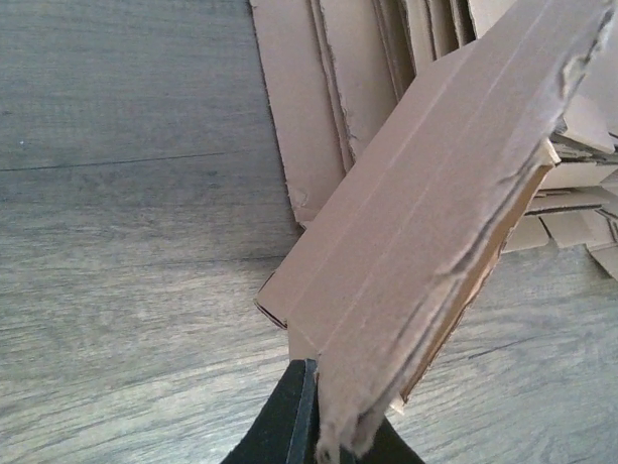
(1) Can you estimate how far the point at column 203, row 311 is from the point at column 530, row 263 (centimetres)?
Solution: Roughly 29.4 centimeters.
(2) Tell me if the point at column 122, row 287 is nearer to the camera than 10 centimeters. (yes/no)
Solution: No.
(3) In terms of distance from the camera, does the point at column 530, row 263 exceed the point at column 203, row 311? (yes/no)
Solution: Yes.
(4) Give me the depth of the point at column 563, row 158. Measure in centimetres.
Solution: I'd estimate 31.5 centimeters.
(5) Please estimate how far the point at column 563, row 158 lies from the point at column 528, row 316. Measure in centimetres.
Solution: Straight line: 13.8 centimeters.
